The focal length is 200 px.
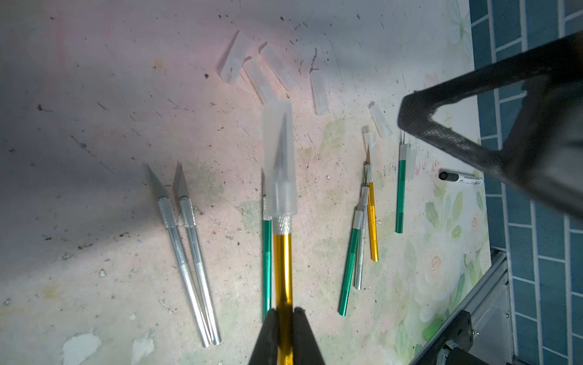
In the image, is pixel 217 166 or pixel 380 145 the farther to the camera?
pixel 380 145

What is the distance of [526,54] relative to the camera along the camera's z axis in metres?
0.091

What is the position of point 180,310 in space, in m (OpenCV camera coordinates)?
(-0.081, 0.083, 0.158)

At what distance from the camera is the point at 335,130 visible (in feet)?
0.733

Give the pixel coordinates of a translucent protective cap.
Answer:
(279, 164)

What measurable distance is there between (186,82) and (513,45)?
575mm

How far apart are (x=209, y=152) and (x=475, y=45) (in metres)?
0.568

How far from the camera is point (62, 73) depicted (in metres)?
0.122

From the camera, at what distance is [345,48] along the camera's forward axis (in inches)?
8.89

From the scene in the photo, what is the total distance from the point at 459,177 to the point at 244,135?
1.169 feet

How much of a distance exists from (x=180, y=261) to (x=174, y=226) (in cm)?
2.5

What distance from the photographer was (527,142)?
0.090 metres

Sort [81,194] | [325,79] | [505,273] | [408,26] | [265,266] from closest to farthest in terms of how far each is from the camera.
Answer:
[81,194] → [265,266] → [325,79] → [408,26] → [505,273]

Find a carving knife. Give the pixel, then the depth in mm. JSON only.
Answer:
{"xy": [283, 268], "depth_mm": 81}

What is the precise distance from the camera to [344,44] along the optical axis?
226 millimetres

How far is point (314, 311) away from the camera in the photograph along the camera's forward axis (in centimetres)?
21.9

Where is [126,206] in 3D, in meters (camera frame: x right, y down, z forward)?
(-0.108, 0.007, 0.139)

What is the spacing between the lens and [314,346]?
70 mm

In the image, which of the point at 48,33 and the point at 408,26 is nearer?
the point at 48,33
